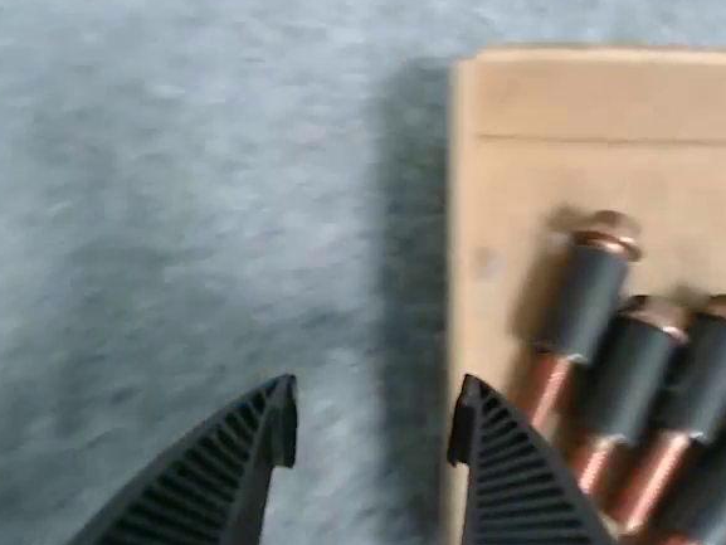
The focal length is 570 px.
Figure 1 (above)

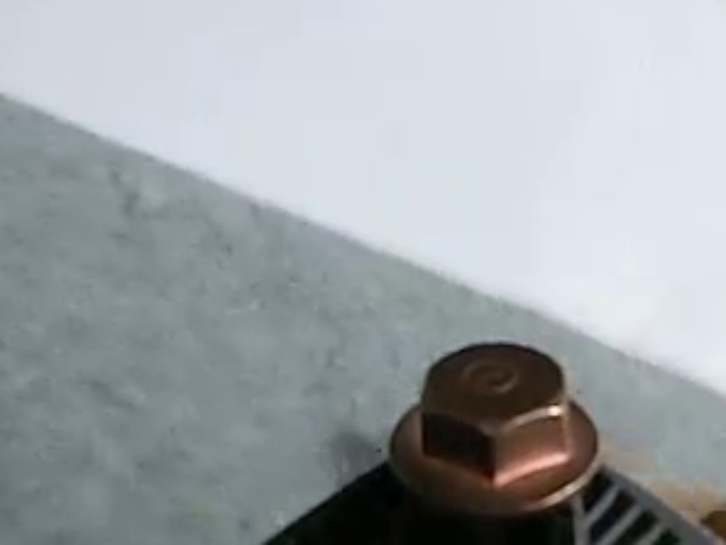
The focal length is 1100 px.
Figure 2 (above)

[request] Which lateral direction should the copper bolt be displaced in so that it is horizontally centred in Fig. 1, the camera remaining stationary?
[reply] left
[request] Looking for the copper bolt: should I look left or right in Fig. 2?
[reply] right
